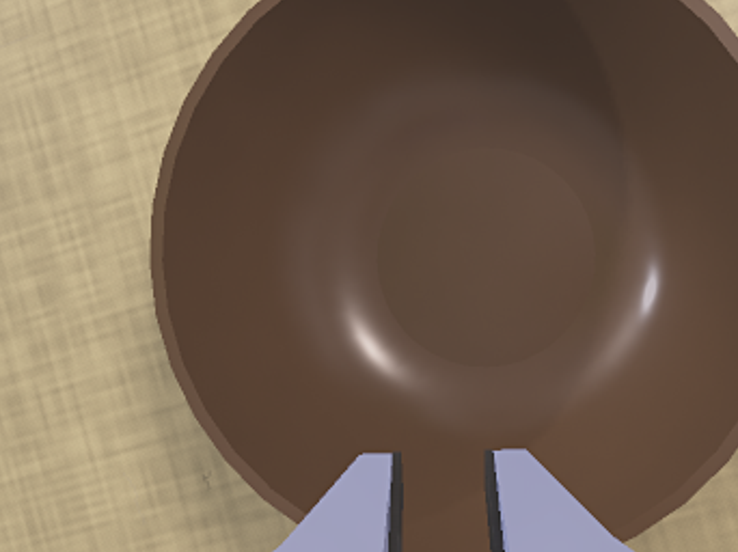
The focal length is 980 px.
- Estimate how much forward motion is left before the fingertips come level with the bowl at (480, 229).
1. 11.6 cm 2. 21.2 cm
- 1
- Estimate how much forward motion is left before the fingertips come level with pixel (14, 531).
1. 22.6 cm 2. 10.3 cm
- 2
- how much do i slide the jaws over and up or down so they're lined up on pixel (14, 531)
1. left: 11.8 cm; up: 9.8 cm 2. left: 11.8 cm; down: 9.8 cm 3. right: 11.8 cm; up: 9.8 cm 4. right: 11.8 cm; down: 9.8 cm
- 2
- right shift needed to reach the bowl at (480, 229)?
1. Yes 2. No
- 1
